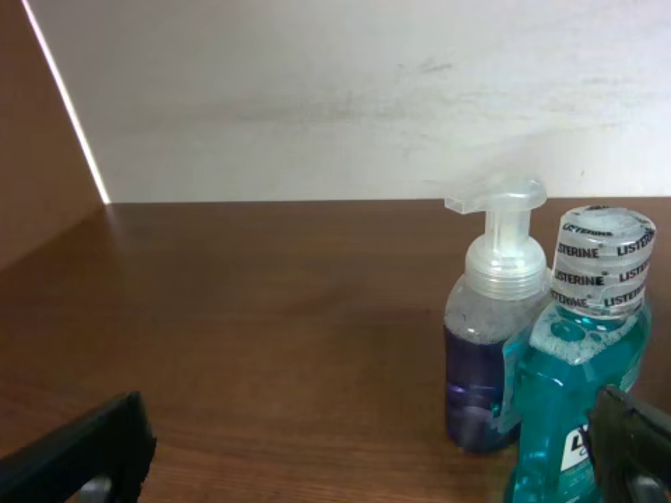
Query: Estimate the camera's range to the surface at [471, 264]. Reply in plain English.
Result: The surface at [471, 264] appears at a camera distance of 0.231 m.
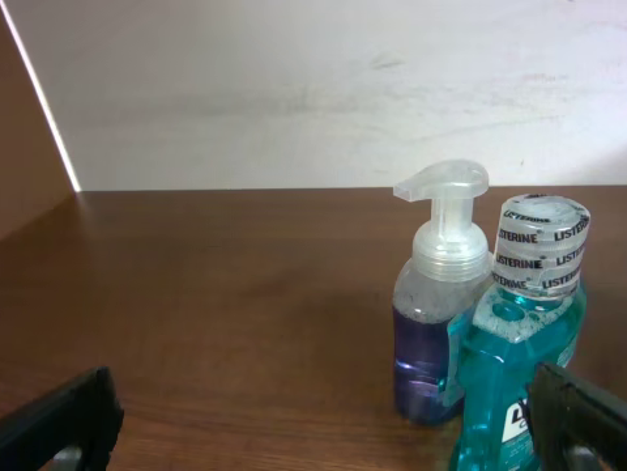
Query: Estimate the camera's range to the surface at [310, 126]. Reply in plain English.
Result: The surface at [310, 126] appears at a camera distance of 0.608 m.
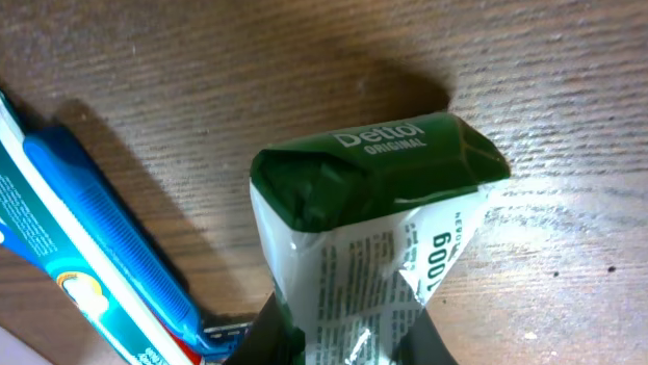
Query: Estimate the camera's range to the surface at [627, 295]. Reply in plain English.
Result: The surface at [627, 295] appears at a camera distance of 0.126 m.
